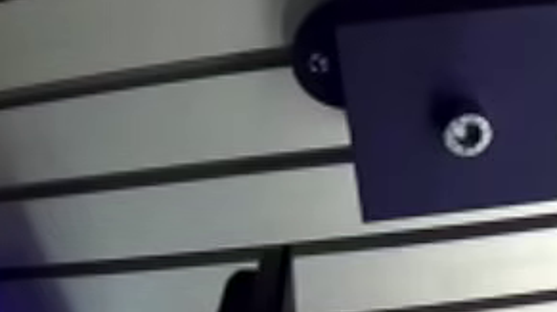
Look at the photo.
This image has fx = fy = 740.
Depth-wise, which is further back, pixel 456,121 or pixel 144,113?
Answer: Pixel 144,113
